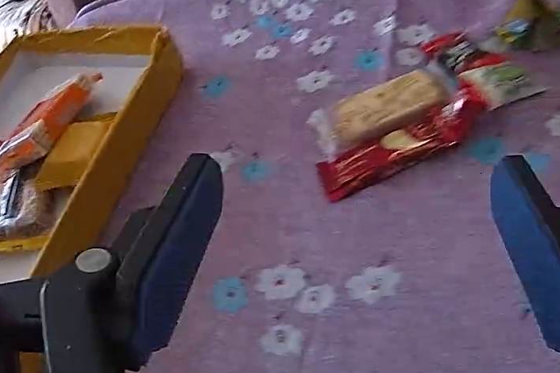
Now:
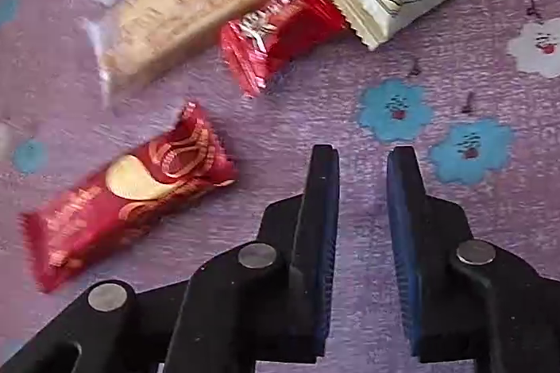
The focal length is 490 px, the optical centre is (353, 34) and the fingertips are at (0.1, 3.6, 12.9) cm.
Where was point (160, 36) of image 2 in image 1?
[371, 119]
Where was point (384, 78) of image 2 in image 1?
[484, 136]
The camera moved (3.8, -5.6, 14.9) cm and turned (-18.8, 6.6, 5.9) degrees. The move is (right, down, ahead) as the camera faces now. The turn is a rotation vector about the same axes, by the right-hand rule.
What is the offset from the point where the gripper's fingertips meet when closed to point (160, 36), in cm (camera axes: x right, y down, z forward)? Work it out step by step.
Same point in image 1: (371, 119)
Lens distortion: too large to triangulate
Depth ≈ 17.0 cm
Right of the camera ≈ -7.1 cm
Down from the camera ≈ 0.1 cm
Offset = (right, down, depth) − fingertips = (-7.1, 0.1, 17.0) − (0.1, 3.6, 12.9) = (-7.2, -3.5, 4.1) cm
Is that point where the fingertips would close? no
